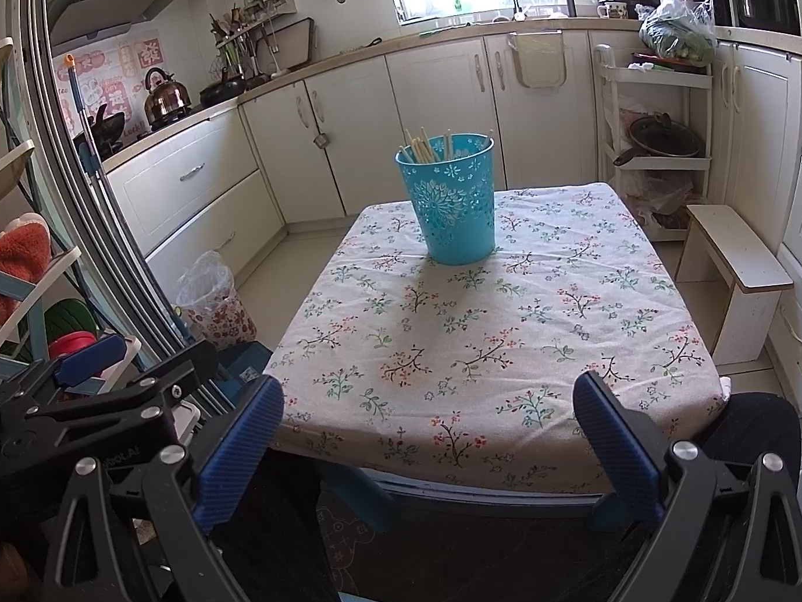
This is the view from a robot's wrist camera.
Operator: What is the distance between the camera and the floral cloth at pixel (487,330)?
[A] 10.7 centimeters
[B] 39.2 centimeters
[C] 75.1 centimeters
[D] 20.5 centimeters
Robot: B
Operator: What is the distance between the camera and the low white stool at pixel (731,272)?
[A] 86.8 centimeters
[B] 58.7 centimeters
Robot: B
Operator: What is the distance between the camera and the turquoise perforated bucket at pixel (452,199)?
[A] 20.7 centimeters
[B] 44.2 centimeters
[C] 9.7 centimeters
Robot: B
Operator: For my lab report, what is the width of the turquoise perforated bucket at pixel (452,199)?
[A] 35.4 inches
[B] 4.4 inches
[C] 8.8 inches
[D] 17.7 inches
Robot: B
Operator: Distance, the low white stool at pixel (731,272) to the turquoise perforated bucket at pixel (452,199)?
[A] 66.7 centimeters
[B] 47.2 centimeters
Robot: A
